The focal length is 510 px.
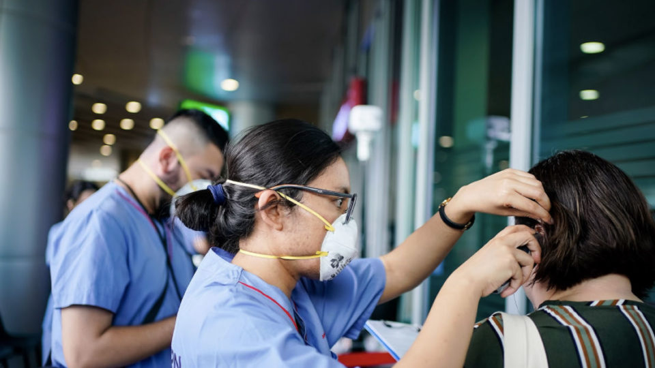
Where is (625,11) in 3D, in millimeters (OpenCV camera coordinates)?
(952, -551, 1638)

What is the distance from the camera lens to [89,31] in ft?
26.5

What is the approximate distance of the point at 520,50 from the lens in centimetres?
215

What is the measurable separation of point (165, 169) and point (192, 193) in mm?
805

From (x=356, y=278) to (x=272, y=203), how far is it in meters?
0.44

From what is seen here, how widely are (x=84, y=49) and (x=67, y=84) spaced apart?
509cm

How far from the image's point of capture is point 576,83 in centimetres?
182

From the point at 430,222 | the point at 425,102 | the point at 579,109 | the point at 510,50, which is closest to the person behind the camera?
the point at 430,222

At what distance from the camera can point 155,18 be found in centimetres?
746

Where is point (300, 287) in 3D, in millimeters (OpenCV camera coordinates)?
(-75, 288, 1428)

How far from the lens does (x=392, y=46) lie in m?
4.84

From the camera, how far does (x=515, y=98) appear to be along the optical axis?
85.4 inches

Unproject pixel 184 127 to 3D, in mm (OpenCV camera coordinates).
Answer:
(-597, -235, 2141)

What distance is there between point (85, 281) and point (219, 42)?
752cm

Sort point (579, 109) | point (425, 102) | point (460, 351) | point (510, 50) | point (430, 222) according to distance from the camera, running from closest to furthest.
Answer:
point (460, 351)
point (430, 222)
point (579, 109)
point (510, 50)
point (425, 102)

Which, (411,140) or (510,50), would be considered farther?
(411,140)

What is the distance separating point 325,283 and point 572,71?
3.88 ft

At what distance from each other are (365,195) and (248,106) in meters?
7.66

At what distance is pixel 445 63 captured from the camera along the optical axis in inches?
131

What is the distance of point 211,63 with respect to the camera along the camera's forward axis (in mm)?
9789

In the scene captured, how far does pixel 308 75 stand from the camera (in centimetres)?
1092

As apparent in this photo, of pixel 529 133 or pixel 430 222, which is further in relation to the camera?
pixel 529 133
